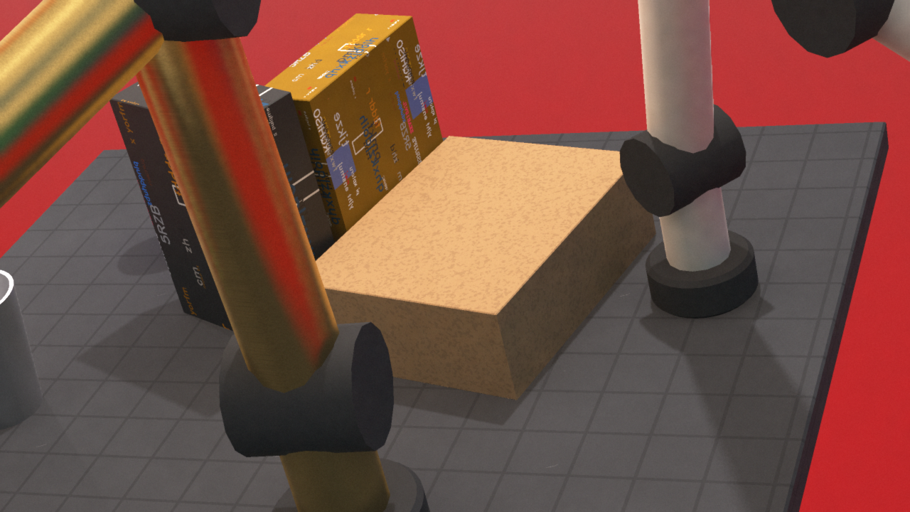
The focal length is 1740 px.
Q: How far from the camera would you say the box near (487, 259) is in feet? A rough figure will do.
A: about 4 ft
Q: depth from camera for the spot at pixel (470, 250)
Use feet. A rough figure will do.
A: about 4 ft
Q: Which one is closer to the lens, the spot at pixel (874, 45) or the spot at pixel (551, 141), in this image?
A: the spot at pixel (551, 141)
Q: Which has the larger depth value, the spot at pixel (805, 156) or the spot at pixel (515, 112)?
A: the spot at pixel (515, 112)
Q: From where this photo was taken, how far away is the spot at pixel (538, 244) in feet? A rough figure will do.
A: about 4 ft
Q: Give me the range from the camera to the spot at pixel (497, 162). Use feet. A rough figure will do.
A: about 5 ft
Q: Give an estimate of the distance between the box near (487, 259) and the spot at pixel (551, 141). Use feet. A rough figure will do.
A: about 1 ft
